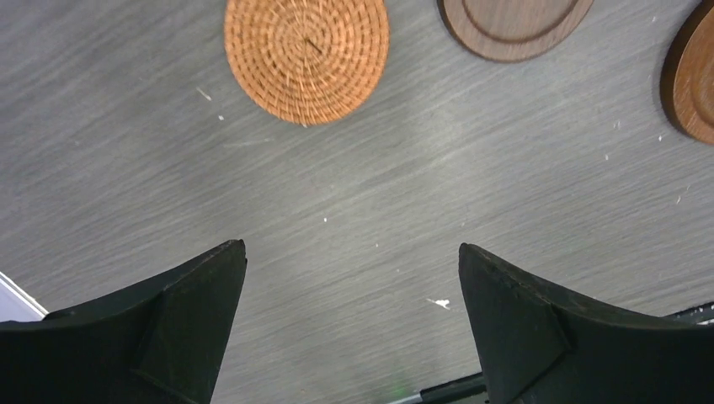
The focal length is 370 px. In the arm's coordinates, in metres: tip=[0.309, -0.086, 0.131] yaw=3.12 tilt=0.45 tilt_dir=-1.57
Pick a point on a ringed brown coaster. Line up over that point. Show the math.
Ringed brown coaster: at (306, 45)
Going straight down, the gripper lands at: (354, 162)
Error right in the image ≈ -0.030 m
Error up in the image ≈ 0.075 m
Image right, in the arm's axes = (cos(yaw), sin(yaw)) = (cos(3.12), sin(3.12)) = (-1.000, 0.022)
Image up, in the arm's axes = (-sin(yaw), cos(yaw)) = (-0.022, -1.000)
Move = error right × image right + error up × image up = -0.030 × (-1.000, 0.022) + 0.075 × (-0.022, -1.000) = (0.028, -0.076) m
Target = tip + move = (0.309, -0.086) + (0.028, -0.076) = (0.337, -0.162) m
Length of the move = √(0.028² + (-0.076)²) = 0.081 m
Already lined up (within 0.02 m)? 0.081 ≥ 0.02, so no
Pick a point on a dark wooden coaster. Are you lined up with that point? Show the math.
Dark wooden coaster: at (688, 71)
Going straight down, the gripper lands at: (354, 162)
Error right in the image ≈ 0.201 m
Error up in the image ≈ 0.062 m
Image right, in the arm's axes = (cos(yaw), sin(yaw)) = (cos(3.12), sin(3.12)) = (-1.000, 0.022)
Image up, in the arm's axes = (-sin(yaw), cos(yaw)) = (-0.022, -1.000)
Move = error right × image right + error up × image up = 0.201 × (-1.000, 0.022) + 0.062 × (-0.022, -1.000) = (-0.202, -0.058) m
Target = tip + move = (0.309, -0.086) + (-0.202, -0.058) = (0.107, -0.144) m
Length of the move = √((-0.202)² + (-0.058)²) = 0.210 m
Lined up (within 0.02 m)? 0.210 ≥ 0.02, so no
